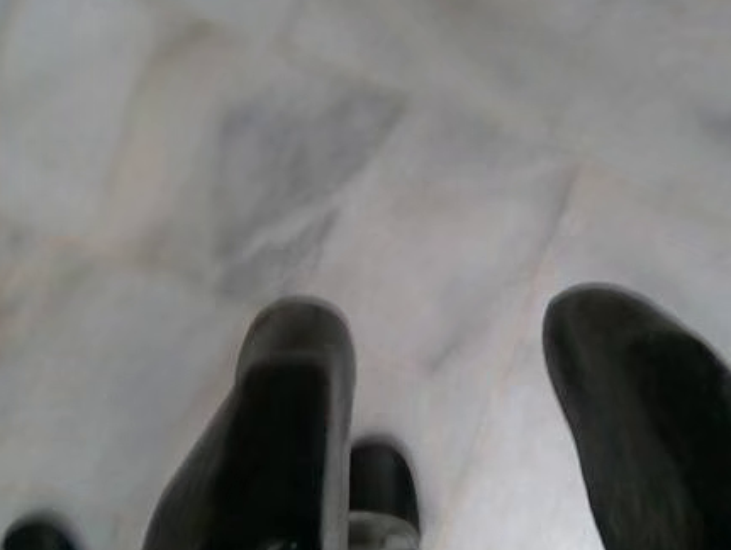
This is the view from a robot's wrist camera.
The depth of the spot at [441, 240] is 656 mm.
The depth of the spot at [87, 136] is 681 mm.
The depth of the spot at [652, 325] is 80 mm.
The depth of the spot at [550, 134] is 666 mm.
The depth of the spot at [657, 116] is 668 mm.
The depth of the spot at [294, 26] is 688 mm.
